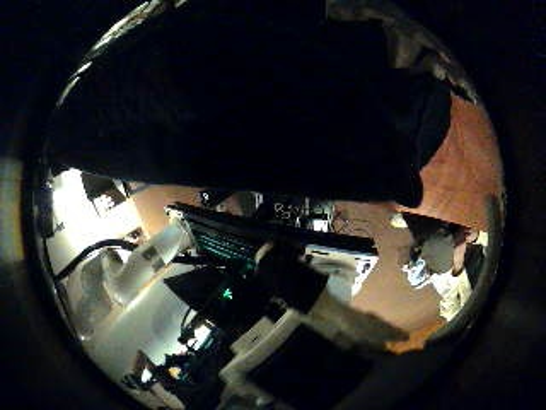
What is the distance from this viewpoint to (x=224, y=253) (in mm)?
343

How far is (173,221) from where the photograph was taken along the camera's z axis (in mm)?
373

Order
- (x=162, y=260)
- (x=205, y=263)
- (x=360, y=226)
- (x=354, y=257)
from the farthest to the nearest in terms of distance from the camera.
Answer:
(x=360, y=226) > (x=205, y=263) > (x=162, y=260) > (x=354, y=257)

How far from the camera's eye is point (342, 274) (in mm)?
187

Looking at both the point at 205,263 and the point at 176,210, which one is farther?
the point at 205,263

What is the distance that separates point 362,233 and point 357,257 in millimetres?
929

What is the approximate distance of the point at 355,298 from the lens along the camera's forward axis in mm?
1184

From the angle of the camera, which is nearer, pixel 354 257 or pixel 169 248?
pixel 354 257

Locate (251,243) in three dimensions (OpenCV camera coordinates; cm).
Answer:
(-3.7, 9.1, 27.1)

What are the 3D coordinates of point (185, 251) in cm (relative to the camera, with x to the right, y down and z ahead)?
(-29.4, 17.7, 38.6)

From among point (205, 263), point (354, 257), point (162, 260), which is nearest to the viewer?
point (354, 257)

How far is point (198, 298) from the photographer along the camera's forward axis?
0.919 feet

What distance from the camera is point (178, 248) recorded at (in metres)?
0.336

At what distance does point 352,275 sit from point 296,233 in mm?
133

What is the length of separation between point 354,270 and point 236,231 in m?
0.247

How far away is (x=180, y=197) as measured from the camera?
64.50 inches

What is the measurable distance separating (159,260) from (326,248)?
42.6 centimetres

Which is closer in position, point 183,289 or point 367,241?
point 367,241

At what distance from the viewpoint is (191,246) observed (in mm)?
395

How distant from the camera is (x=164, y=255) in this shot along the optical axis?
0.951 ft

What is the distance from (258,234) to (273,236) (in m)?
0.033

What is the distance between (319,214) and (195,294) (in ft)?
1.933

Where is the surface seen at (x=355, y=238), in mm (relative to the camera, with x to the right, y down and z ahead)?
(161, 68, 204)
